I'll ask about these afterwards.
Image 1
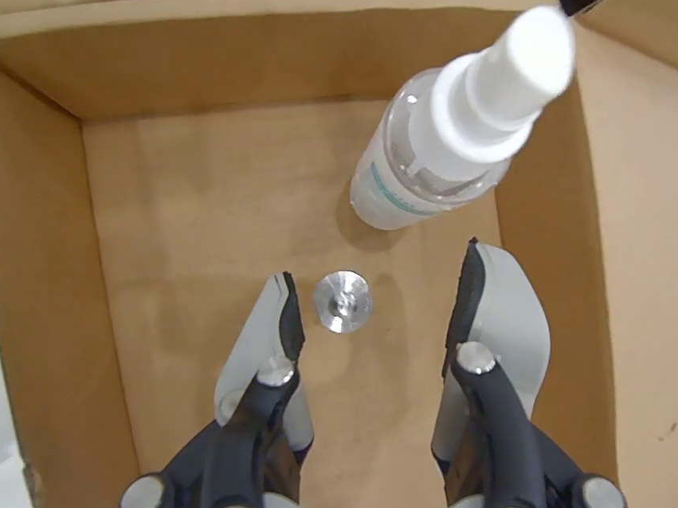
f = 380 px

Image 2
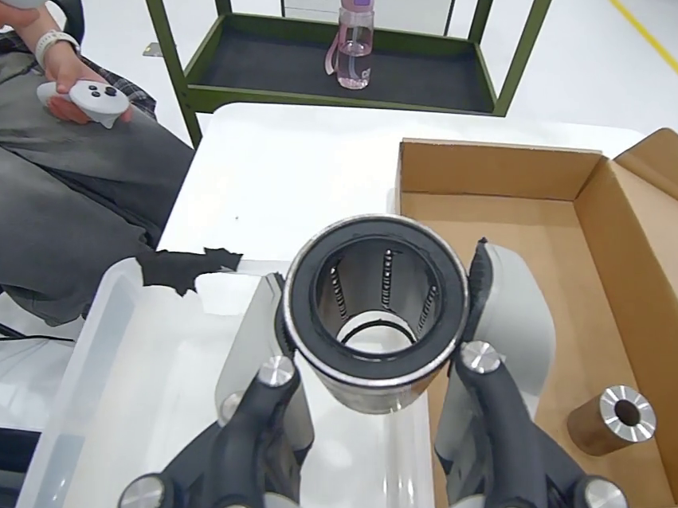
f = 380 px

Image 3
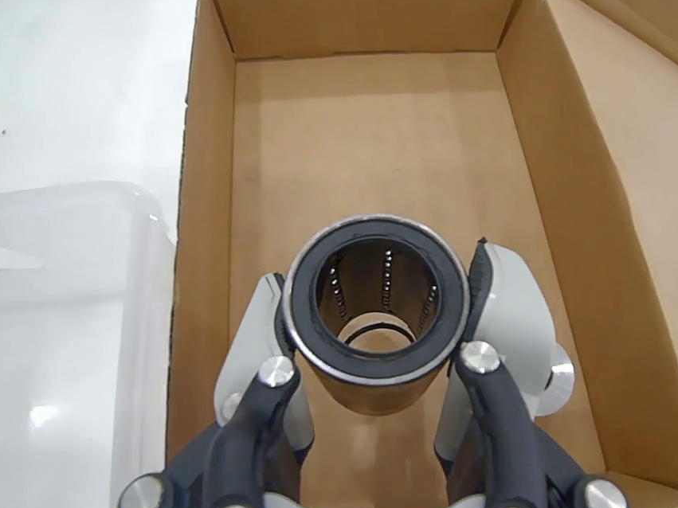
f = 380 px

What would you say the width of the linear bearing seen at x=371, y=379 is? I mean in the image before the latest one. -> 2.0 inches.
